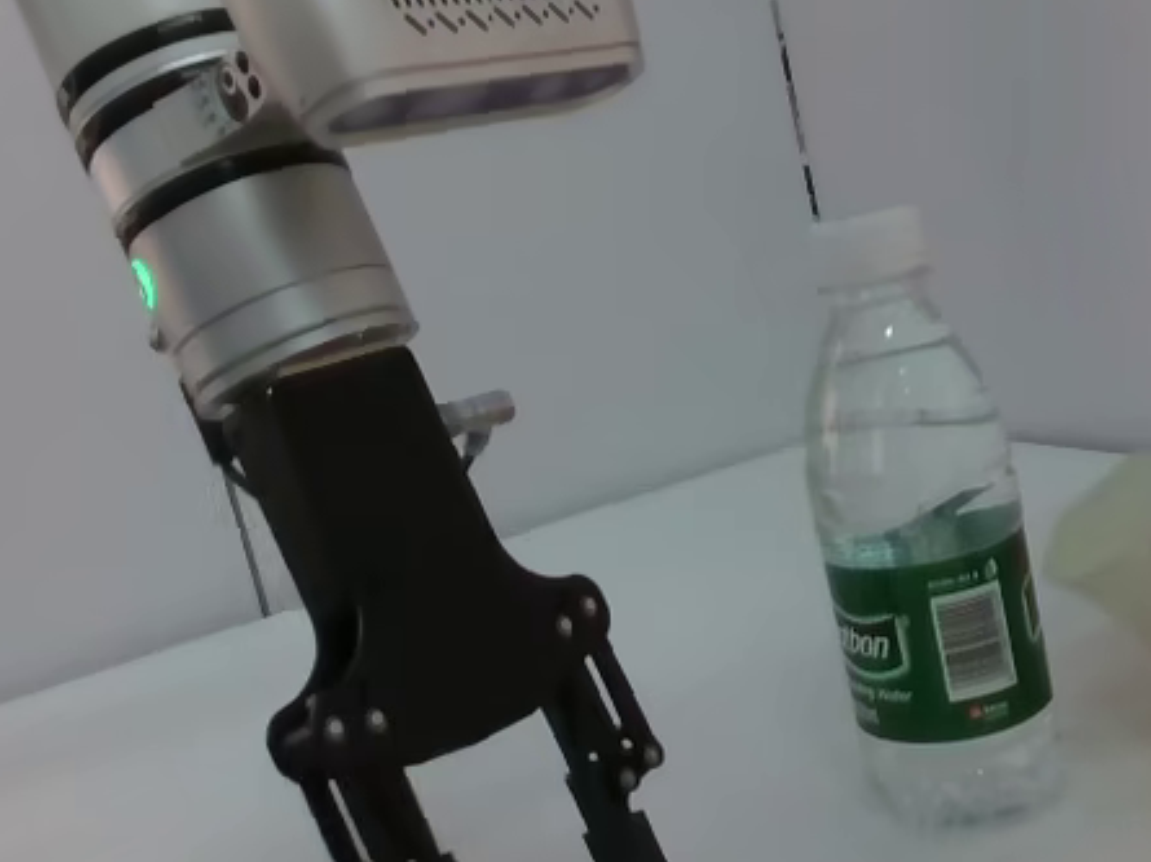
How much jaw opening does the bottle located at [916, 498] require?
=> Around 5.7 cm
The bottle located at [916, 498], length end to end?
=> Around 17.4 cm
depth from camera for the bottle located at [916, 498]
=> Around 43.5 cm
